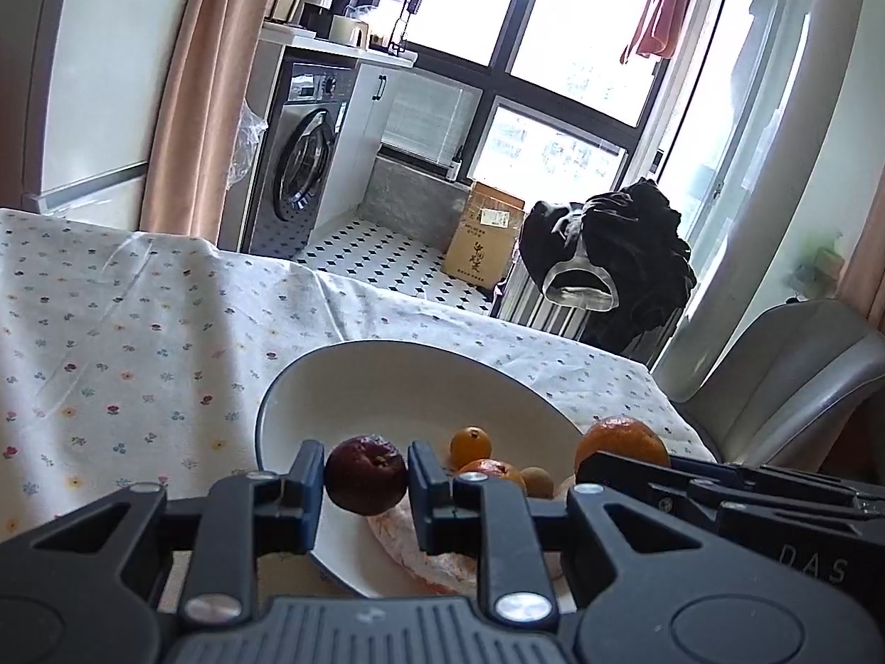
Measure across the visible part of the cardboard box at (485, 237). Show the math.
True size ≈ 46.5 cm
Edges: (469, 282), (503, 193)
Size in the image = √((503 - 469)² + (282 - 193)²) = 95 px
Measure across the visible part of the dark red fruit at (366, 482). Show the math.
True size ≈ 2.1 cm
Edges: (366, 435), (366, 514)
Size in the image = 514 - 435 = 79 px
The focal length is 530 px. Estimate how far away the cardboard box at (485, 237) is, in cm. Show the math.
Depth = focal length · true size / size in the image = 530 · 46.5 / 95 = 259.4 cm
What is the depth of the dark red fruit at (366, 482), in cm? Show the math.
Depth = focal length · true size / size in the image = 530 · 2.1 / 79 = 14.1 cm
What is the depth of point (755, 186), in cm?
98.4
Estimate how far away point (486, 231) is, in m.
2.411
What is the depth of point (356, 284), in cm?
48.5
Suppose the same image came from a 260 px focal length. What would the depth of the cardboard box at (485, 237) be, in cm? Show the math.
Depth = focal length · true size / size in the image = 260 · 46.5 / 95 = 127.3 cm
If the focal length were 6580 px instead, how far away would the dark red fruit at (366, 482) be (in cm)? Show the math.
Depth = focal length · true size / size in the image = 6580 · 2.1 / 79 = 174.9 cm
